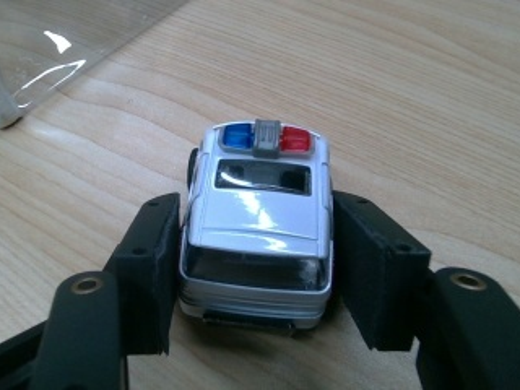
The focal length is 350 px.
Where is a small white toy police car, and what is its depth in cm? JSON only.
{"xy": [255, 259], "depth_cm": 7.6}
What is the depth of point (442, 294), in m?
0.060
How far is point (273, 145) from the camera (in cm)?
8.6
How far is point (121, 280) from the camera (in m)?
0.067
